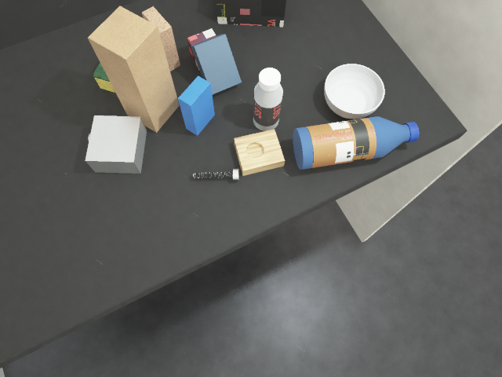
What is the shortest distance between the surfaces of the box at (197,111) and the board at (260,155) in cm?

about 5.7 cm

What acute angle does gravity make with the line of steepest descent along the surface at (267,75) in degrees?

about 90 degrees

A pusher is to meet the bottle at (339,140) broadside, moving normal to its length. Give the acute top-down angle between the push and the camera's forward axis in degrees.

about 10 degrees

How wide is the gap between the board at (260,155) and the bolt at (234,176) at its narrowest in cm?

about 0.4 cm

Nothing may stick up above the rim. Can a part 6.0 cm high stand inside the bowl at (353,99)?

no

